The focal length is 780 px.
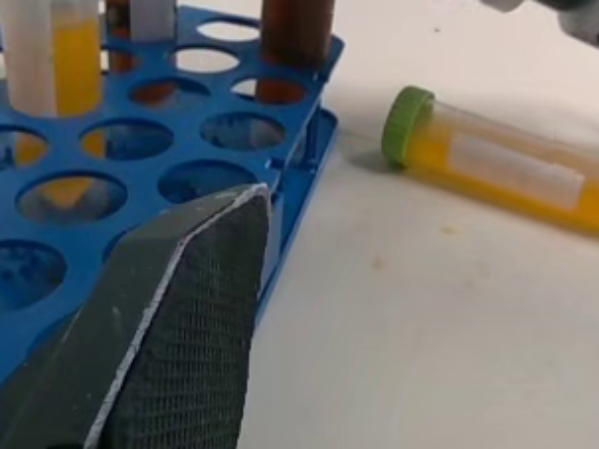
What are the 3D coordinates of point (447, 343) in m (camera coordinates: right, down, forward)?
(0.047, 0.038, 0.251)

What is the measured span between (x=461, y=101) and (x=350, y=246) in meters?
0.14

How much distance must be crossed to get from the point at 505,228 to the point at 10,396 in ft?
0.85

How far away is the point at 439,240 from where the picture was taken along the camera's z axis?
11.71 inches

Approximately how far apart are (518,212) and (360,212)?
67 millimetres

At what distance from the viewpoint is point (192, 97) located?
0.28 m

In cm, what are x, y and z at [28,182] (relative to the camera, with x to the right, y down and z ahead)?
(-7.3, -1.2, 22.9)

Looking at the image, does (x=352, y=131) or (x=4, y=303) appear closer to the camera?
(x=4, y=303)

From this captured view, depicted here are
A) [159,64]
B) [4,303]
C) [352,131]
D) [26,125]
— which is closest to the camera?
[4,303]

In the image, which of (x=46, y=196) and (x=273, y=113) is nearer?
(x=46, y=196)

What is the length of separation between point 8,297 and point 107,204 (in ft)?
0.12

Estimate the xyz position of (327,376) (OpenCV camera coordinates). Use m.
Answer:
(0.009, 0.044, 0.236)

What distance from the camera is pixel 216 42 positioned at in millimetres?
320

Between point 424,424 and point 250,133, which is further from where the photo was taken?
point 250,133

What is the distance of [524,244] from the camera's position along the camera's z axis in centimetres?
29.8

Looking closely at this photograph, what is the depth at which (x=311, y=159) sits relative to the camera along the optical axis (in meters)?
0.32

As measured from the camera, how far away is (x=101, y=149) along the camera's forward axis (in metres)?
0.26

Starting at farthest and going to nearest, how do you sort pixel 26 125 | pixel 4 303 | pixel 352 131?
1. pixel 352 131
2. pixel 26 125
3. pixel 4 303

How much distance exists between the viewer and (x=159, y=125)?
261mm

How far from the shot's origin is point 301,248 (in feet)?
0.94

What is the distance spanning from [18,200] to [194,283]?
0.518ft

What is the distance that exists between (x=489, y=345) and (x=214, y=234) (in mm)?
182

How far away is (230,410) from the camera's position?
0.291ft
